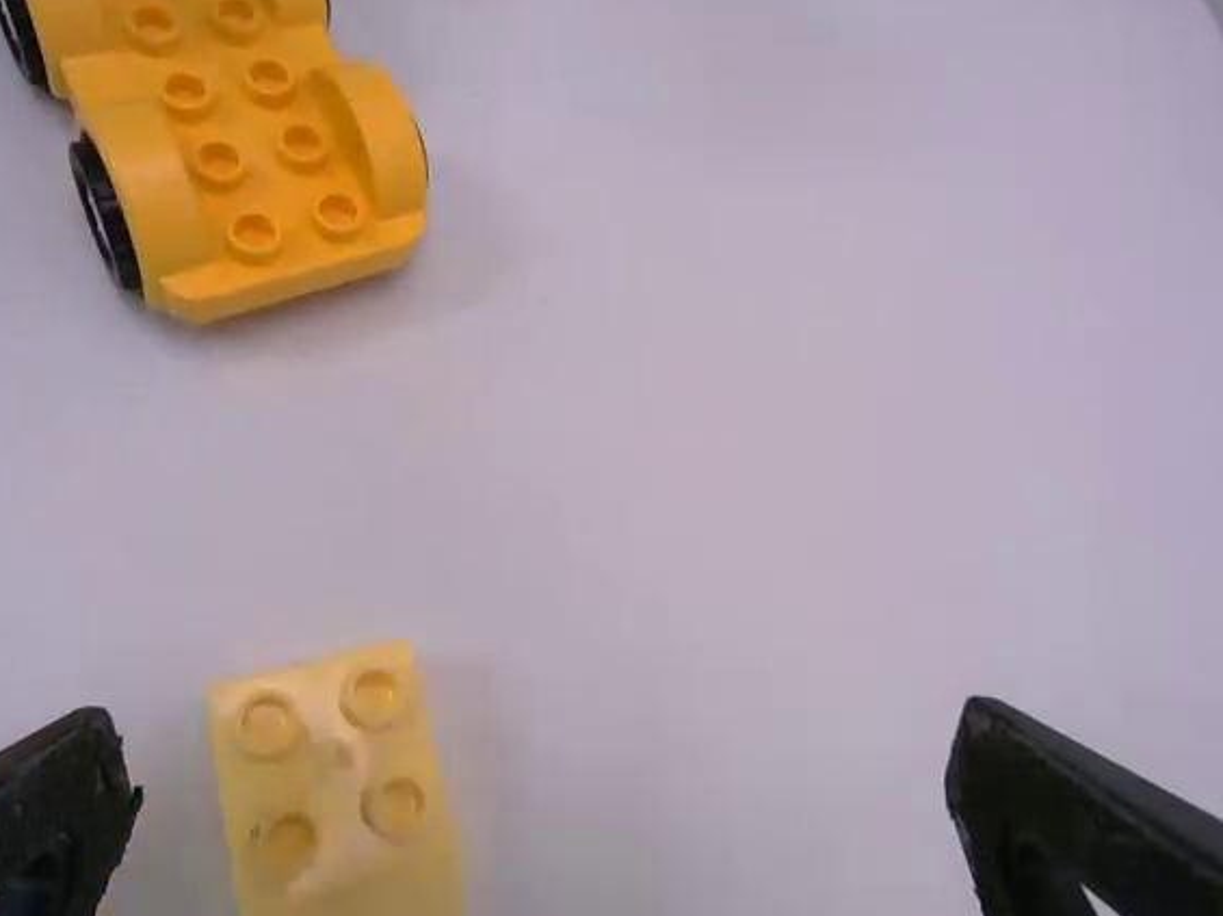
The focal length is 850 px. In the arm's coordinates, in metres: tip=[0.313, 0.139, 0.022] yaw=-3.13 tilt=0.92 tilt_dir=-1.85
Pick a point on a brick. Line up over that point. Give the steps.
Brick: pixel (347, 882)
Where the gripper would land: (446, 769)
Offset right in the image ≈ -0.014 m
Offset up in the image ≈ -0.016 m
Image right, in the arm's axes = (cos(yaw), sin(yaw)) = (cos(-3.13), sin(-3.13)) = (-1.000, -0.012)
Image up, in the arm's axes = (-sin(yaw), cos(yaw)) = (0.012, -1.000)
Move = offset right · image right + offset up · image up = -0.014 · (-1.000, -0.012) + (-0.016) · (0.012, -1.000) = (0.014, 0.016) m
Target = tip + move = (0.313, 0.139) + (0.014, 0.016) = (0.327, 0.155) m
Distance to move = √(0.014² + 0.016²) = 0.021 m
Lined up before the move (within 0.02 m)? 0.021 ≥ 0.02, so no
